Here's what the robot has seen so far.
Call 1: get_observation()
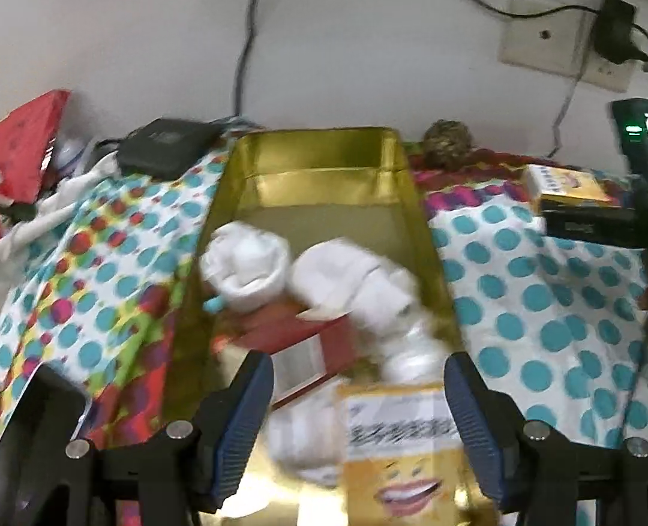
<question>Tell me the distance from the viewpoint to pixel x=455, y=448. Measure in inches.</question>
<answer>5.2 inches.</answer>
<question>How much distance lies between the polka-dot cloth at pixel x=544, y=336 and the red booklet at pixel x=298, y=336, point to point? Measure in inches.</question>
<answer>It's about 7.1 inches.</answer>
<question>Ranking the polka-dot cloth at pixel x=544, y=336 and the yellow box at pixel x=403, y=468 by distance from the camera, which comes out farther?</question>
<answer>The farther one is the polka-dot cloth.</answer>
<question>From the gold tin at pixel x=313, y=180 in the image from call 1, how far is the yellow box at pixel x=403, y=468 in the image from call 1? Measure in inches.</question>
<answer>Somewhere around 11.1 inches.</answer>
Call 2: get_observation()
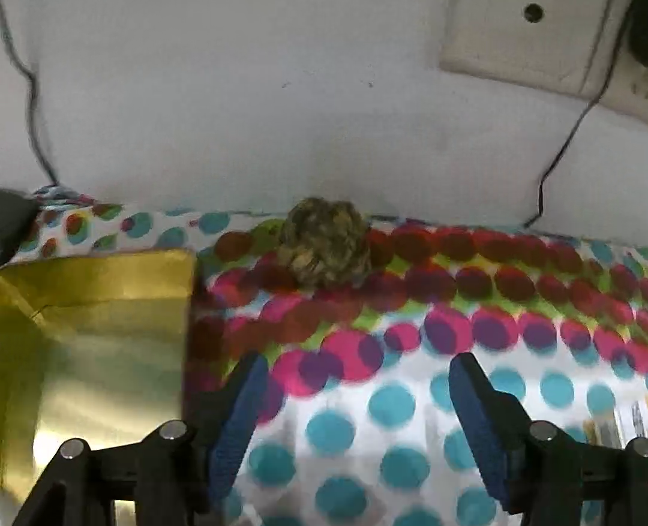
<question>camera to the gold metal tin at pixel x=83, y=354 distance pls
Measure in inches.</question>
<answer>I'd say 7.4 inches.</answer>
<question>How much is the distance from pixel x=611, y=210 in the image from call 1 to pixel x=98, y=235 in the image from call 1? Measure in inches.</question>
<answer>It comes to 17.2 inches.</answer>
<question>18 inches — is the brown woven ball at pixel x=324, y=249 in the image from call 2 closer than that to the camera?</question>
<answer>yes</answer>
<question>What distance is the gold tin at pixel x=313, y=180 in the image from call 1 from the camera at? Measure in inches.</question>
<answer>It's roughly 14.0 inches from the lens.</answer>
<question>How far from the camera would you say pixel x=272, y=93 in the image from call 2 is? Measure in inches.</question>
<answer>Estimated at 7.6 inches.</answer>
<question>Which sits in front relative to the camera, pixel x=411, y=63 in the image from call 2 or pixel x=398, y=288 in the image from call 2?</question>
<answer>Pixel x=411, y=63 in the image from call 2, by the look of it.</answer>
